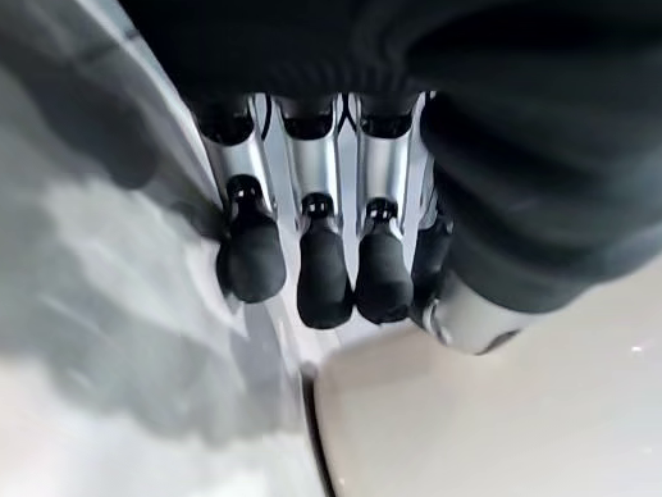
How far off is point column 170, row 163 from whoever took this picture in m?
Around 0.11 m.
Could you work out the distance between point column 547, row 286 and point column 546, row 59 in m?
Around 0.04 m.
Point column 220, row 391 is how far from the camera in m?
Around 0.10 m.
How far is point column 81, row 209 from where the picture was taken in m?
Around 0.07 m.
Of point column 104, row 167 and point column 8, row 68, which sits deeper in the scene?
Point column 104, row 167.
